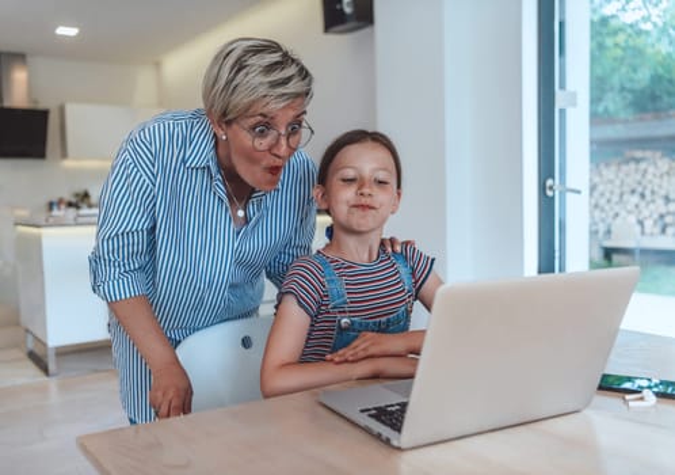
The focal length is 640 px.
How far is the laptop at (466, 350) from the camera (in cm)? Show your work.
Opposite edges: (319, 394), (619, 329)
Actual size: about 32.4 cm
Size in the image = sqrt((619 - 319)^2 + (394 - 329)^2) = 307 px
Distance from the camera = focal length * actual size / size in the image = 640 * 32.4 / 307 = 67.5 cm
